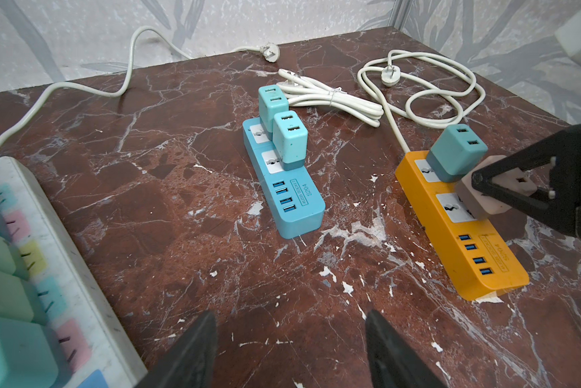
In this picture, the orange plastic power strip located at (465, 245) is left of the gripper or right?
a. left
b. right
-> b
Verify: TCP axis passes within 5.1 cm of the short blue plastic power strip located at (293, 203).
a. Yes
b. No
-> a
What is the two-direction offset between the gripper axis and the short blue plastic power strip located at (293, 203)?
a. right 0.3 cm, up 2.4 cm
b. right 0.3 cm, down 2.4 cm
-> b
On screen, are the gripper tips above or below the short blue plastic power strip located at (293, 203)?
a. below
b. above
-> a
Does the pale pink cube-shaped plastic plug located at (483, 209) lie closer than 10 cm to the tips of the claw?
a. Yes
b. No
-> b
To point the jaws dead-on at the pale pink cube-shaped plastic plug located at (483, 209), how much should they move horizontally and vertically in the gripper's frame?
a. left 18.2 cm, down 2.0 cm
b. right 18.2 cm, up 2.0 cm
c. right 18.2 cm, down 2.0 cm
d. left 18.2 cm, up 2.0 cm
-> c
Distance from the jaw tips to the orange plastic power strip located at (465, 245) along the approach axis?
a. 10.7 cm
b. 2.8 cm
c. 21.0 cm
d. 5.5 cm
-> a
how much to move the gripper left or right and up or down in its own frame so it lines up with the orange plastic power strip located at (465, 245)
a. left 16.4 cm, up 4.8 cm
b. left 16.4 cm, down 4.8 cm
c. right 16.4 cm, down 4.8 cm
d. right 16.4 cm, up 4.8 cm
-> c
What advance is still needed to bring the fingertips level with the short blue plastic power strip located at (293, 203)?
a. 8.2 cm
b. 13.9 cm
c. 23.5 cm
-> b
